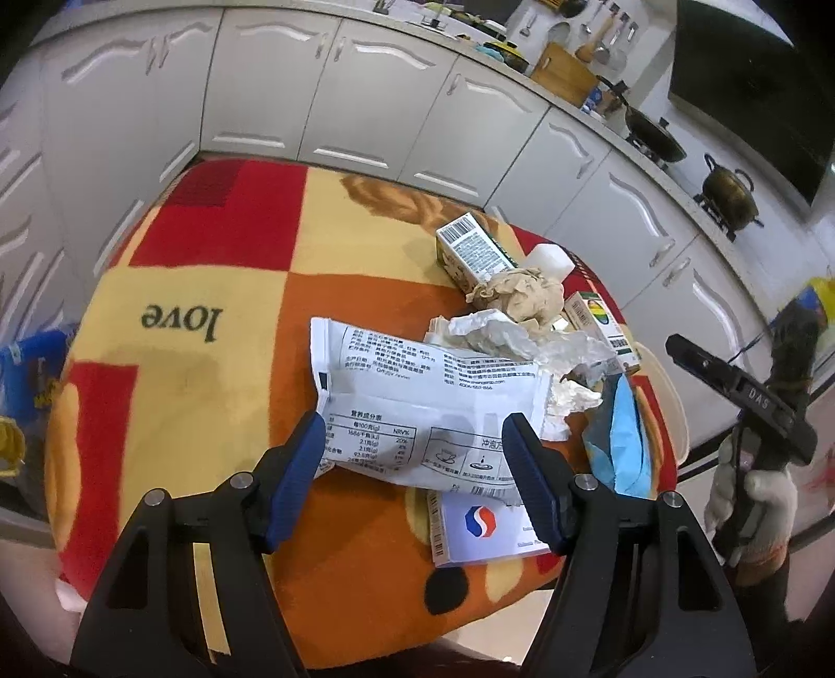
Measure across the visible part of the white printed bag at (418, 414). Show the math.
Physical size ≈ 7.1 cm
Opposite edges: (403, 485), (433, 345)
Size in the image = √((433 - 403)² + (485 - 345)²) = 143 px
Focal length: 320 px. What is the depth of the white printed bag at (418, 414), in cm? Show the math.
Depth = focal length · physical size / size in the image = 320 · 7.1 / 143 = 15.9 cm
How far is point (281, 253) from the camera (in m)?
0.23
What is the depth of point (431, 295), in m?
0.26
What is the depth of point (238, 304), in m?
0.19
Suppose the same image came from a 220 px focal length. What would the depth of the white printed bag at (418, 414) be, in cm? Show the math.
Depth = focal length · physical size / size in the image = 220 · 7.1 / 143 = 10.9 cm
